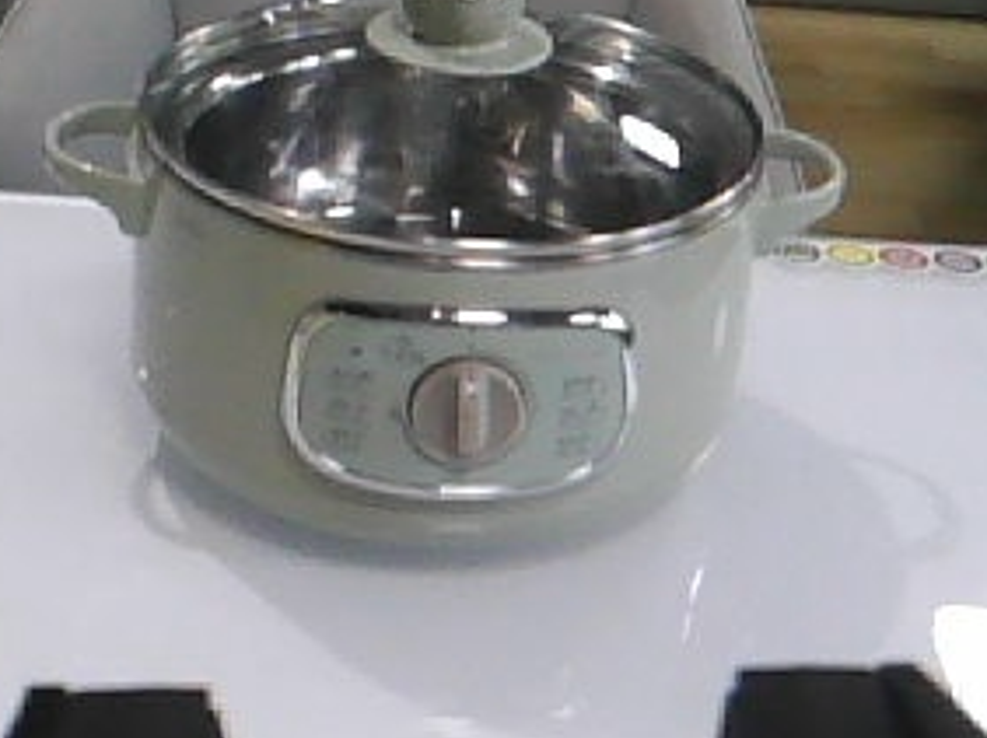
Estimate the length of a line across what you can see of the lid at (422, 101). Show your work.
Physical size ≈ 23.1 cm
Opposite edges: (160, 66), (760, 146)
Apparent size = √((760 - 160)² + (146 - 66)²) = 605 px
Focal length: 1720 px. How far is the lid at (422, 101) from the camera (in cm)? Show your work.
Distance from the camera = focal length × physical size / apparent size = 1720 × 23.1 / 605 = 65.7 cm
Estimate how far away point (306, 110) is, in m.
0.625
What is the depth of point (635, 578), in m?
0.648
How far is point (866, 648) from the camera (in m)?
0.624
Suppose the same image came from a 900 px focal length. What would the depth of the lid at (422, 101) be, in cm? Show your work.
Distance from the camera = focal length × physical size / apparent size = 900 × 23.1 / 605 = 34.4 cm
